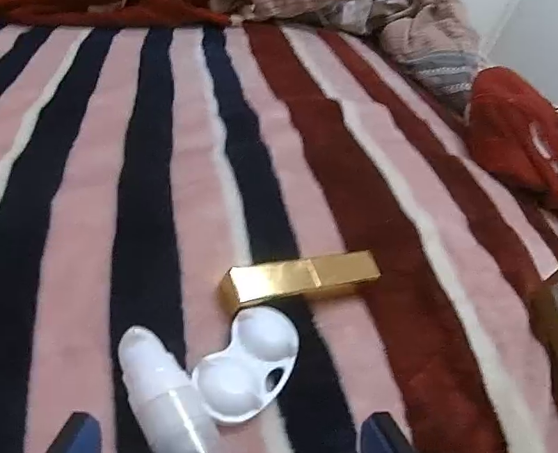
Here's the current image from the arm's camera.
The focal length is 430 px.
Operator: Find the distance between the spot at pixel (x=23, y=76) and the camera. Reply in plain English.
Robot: The distance from the camera to the spot at pixel (x=23, y=76) is 31.1 cm.
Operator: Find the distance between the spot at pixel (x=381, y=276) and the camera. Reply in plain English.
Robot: The distance from the camera to the spot at pixel (x=381, y=276) is 26.0 cm.
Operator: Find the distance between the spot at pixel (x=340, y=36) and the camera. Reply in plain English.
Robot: The distance from the camera to the spot at pixel (x=340, y=36) is 81.0 cm.
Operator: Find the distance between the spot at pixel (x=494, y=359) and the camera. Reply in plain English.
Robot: The distance from the camera to the spot at pixel (x=494, y=359) is 24.4 cm.
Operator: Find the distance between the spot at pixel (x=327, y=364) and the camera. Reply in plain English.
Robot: The distance from the camera to the spot at pixel (x=327, y=364) is 19.6 cm.
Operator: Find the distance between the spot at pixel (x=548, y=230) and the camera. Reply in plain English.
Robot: The distance from the camera to the spot at pixel (x=548, y=230) is 45.2 cm.
